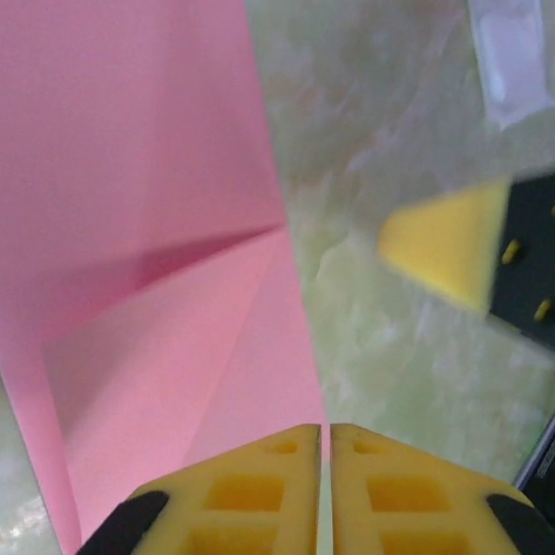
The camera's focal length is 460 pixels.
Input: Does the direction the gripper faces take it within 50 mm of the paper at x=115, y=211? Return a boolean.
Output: False
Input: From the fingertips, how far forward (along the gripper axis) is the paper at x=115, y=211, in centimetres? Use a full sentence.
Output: Along the gripper's pointing direction, the paper at x=115, y=211 lies ahead of the fingertips by 5.3 cm.
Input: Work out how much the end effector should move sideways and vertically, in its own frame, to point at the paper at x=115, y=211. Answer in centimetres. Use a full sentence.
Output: To line the gripper up with the paper at x=115, y=211 in its own frame, it should move 6.0 cm left and 2.4 cm up.
